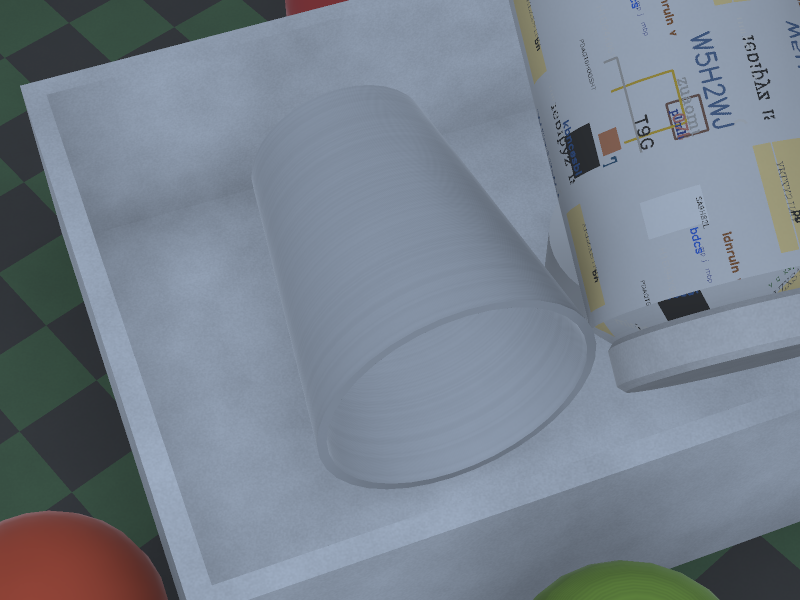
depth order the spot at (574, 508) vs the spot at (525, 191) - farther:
The spot at (525, 191)
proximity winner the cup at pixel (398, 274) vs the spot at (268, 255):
The cup at pixel (398, 274)
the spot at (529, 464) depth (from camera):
485 mm
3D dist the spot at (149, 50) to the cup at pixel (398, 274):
227 mm
